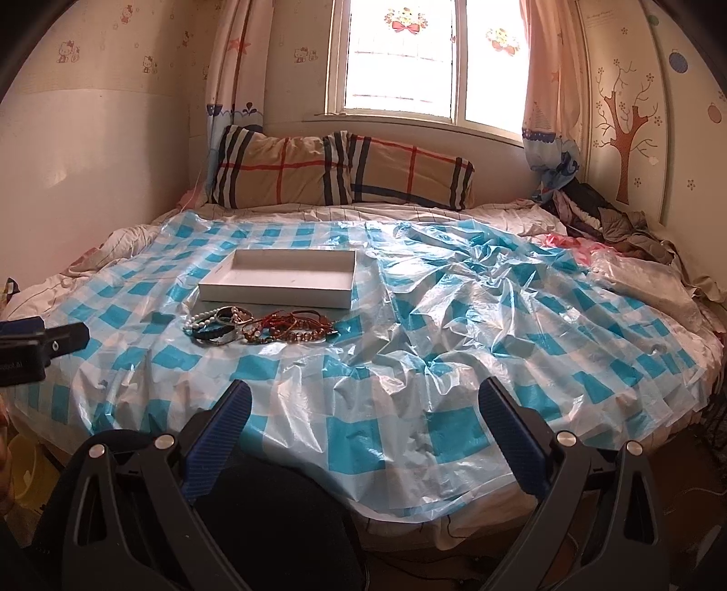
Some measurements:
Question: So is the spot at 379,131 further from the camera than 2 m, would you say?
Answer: no

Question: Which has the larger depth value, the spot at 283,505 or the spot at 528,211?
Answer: the spot at 528,211

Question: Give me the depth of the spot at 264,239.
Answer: about 0.799 m

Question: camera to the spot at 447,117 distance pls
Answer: about 1.231 m

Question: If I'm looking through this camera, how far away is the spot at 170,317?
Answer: about 0.388 m

